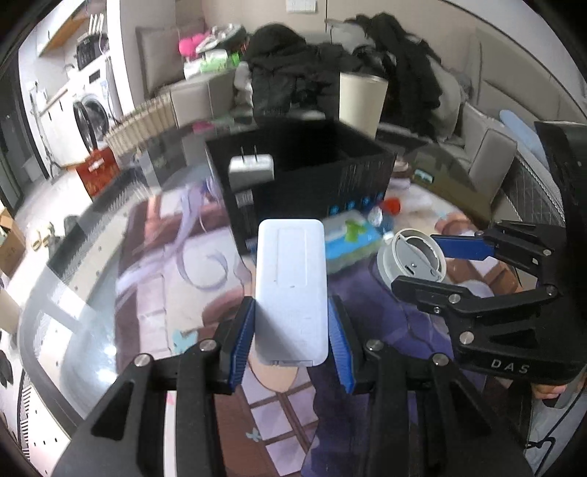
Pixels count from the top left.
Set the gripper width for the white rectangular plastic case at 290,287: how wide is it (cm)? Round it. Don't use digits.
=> Four centimetres.
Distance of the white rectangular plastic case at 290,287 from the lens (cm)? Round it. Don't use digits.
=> Twelve centimetres.
